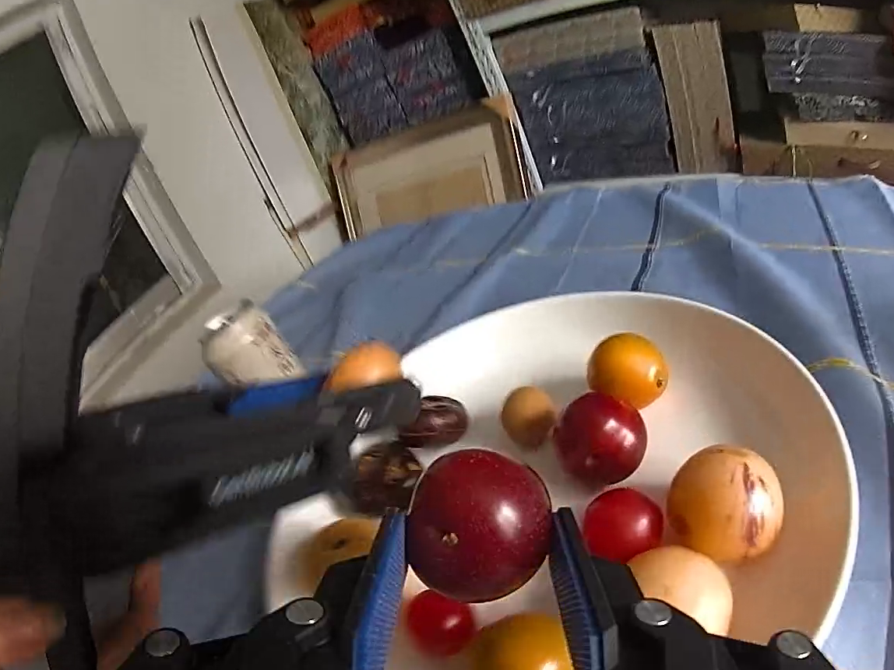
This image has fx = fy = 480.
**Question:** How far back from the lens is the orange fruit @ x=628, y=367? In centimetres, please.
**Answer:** 20.8

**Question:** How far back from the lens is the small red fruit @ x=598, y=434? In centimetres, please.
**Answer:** 18.6

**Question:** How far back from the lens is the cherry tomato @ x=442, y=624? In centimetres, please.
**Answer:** 16.0

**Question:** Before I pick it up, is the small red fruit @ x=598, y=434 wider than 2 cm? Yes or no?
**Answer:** yes

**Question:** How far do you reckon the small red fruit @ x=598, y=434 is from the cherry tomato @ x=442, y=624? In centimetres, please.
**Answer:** 9.5

